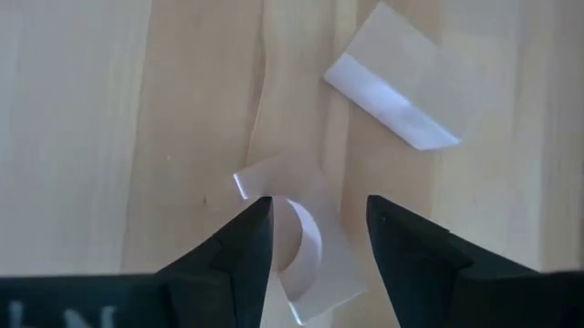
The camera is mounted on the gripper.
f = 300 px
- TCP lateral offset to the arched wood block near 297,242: Left 0.8 cm
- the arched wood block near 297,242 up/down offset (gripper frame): Down 2.8 cm
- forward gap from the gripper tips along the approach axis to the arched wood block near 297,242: 1.9 cm
